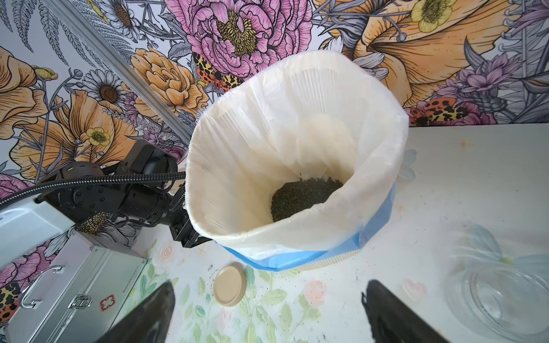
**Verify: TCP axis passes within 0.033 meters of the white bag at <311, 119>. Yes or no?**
No.

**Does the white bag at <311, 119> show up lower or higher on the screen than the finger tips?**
Higher.

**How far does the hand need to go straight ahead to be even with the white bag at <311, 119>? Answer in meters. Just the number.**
0.303

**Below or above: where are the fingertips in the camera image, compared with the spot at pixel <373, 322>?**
Above.

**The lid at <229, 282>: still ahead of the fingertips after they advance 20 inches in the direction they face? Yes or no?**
No.

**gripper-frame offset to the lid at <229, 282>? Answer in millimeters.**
left: 99, down: 328, forward: 248

